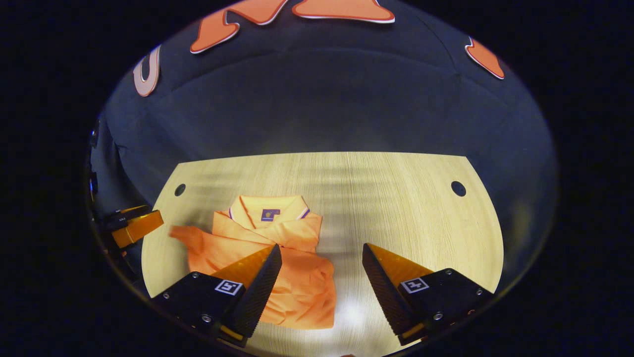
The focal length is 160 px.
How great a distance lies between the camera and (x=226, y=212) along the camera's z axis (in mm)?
331

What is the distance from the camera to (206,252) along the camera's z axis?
0.804 ft

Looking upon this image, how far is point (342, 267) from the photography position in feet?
0.776

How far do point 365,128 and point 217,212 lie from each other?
1.344 ft

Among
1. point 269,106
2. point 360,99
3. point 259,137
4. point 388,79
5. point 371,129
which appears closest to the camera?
point 388,79

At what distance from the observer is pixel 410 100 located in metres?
0.232

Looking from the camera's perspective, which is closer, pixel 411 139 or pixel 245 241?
pixel 245 241

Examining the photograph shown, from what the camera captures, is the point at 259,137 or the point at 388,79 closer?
the point at 388,79

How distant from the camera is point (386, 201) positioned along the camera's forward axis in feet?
1.042

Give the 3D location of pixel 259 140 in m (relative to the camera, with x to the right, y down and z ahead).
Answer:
(-0.157, -0.129, 0.396)

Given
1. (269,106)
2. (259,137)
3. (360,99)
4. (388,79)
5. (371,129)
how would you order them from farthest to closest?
(259,137) → (371,129) → (269,106) → (360,99) → (388,79)

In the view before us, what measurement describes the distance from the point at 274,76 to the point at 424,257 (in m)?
0.468

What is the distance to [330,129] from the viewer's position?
34.5 cm

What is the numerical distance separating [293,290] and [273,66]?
0.434 meters

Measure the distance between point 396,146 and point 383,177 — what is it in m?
0.106

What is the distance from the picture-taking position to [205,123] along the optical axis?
32.4 centimetres

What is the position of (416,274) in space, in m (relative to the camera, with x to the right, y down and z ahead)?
(0.066, 0.070, 0.075)

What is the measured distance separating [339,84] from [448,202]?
376 millimetres

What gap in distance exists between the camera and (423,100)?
0.724ft

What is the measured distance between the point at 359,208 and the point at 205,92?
1.477 ft

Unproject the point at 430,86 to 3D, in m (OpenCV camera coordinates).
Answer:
(0.208, -0.202, 0.183)

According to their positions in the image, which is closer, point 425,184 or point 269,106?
point 269,106

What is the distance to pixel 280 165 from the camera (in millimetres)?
424
